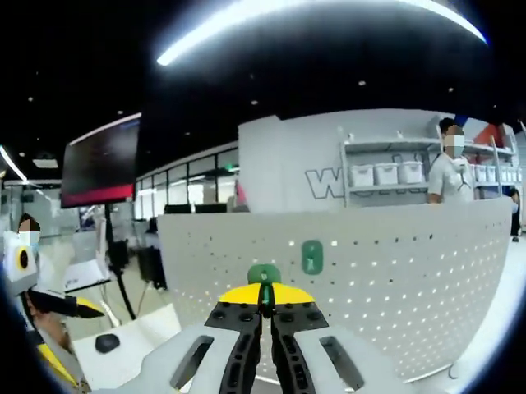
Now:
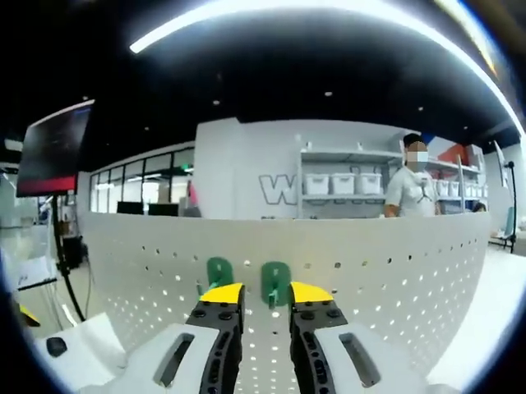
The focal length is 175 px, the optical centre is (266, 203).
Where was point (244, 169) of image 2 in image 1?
[290, 165]
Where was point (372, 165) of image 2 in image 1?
[413, 153]
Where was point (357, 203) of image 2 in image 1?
[401, 193]
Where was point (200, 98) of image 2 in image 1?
[238, 100]
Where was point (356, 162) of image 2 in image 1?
[397, 151]
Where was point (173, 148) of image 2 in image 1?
[216, 150]
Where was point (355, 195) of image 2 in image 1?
[399, 185]
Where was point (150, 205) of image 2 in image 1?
[196, 206]
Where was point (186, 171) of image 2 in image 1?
[230, 171]
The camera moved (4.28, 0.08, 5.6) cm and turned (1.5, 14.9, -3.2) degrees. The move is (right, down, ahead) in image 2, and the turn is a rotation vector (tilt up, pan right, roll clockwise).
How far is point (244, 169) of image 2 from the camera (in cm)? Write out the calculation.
Match in image 1: (290, 165)
Lens distortion: small
Corrected for the turn = (290, 165) rotated by (-1.5, -14.9, 3.2) degrees = (246, 170)
Disparity in x = 246 - 244 = 2 px, too small to triangulate
Depth ≈ 277.0 cm
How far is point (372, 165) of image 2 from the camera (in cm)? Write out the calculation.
Match in image 1: (413, 153)
Lens distortion: too large to triangulate
Depth ≈ 239.1 cm
